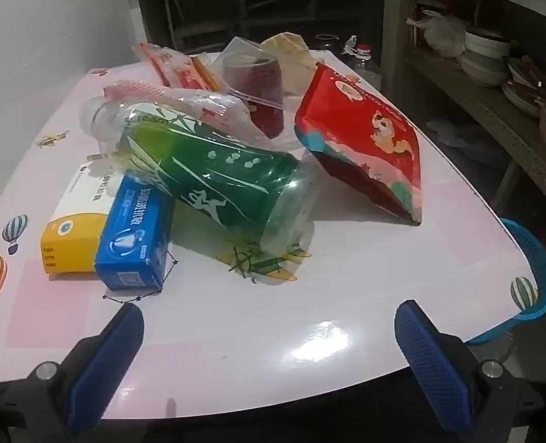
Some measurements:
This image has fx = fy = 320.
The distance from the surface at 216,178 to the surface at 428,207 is 190 mm.
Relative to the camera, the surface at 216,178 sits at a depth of 201 mm.
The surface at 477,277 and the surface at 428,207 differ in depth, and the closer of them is the surface at 477,277.
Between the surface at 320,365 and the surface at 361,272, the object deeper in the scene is the surface at 361,272.
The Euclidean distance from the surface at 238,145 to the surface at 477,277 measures 207 mm.
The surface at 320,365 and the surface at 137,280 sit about 139 mm from each other.
